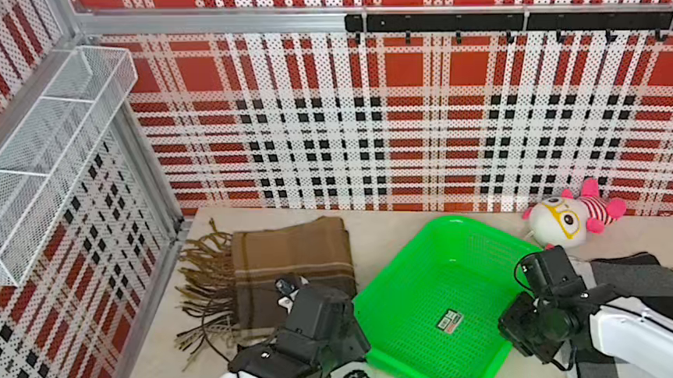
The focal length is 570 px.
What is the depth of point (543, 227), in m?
1.15
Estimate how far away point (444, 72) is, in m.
1.02
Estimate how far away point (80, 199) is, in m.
0.96
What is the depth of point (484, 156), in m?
1.18
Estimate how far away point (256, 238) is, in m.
1.18
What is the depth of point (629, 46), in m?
0.98
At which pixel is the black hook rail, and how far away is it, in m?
(457, 22), 0.894 m
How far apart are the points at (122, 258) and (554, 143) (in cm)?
87.7
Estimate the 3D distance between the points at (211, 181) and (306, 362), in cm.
71.6
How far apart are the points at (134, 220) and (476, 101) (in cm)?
71.6
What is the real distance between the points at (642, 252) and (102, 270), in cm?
102.7
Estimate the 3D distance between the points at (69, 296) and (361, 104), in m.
0.60
